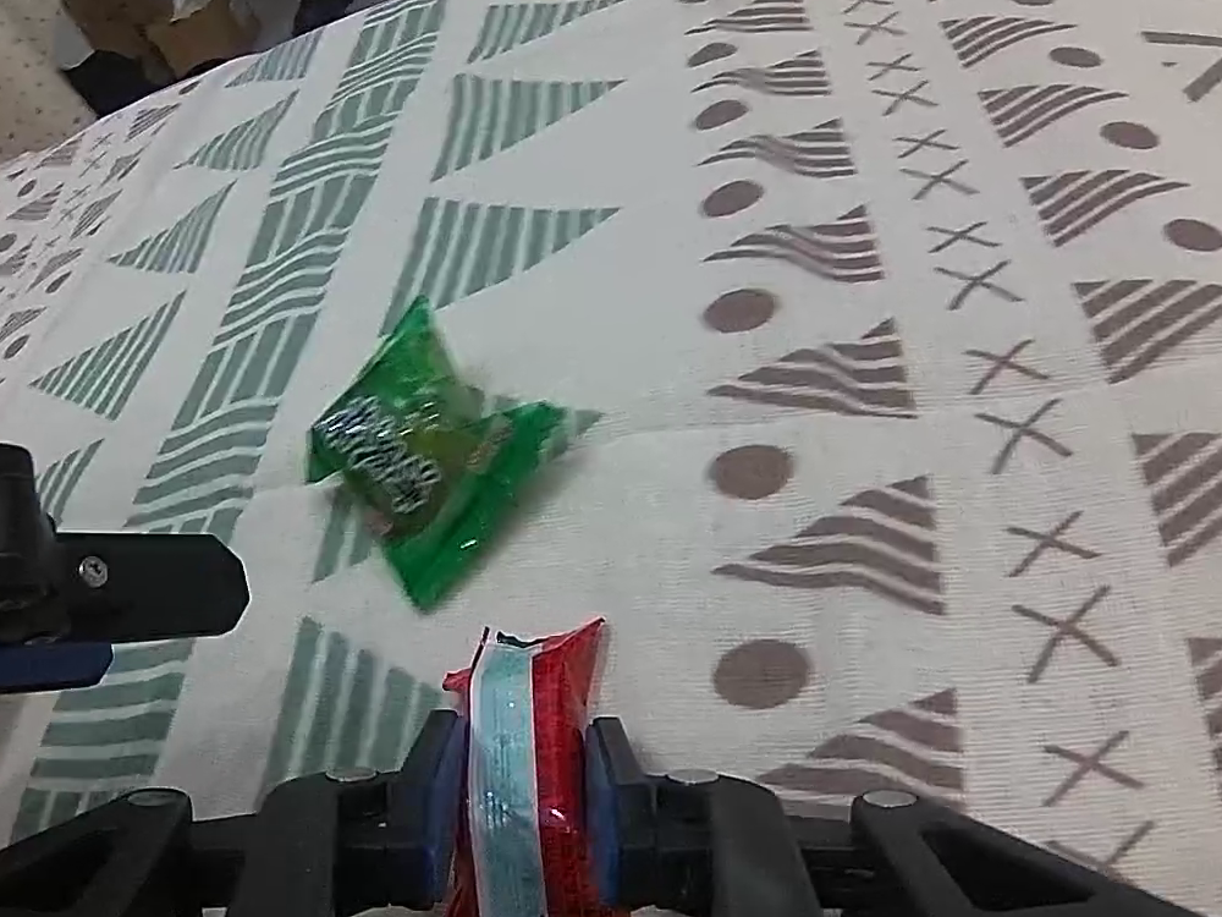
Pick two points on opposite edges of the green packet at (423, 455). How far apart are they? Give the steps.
Physical size ≈ 4.7 cm
Edge pixels: (344, 393), (504, 519)
Size in the image = √((504 - 344)² + (519 - 393)²) = 204 px
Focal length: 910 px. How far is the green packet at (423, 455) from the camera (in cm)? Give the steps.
Distance from the camera = focal length · physical size / size in the image = 910 · 4.7 / 204 = 21.0 cm
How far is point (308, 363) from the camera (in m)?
0.27
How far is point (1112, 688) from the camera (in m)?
0.13
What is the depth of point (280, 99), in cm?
43.9
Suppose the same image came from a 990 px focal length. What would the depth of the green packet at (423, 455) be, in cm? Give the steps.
Distance from the camera = focal length · physical size / size in the image = 990 · 4.7 / 204 = 22.8 cm
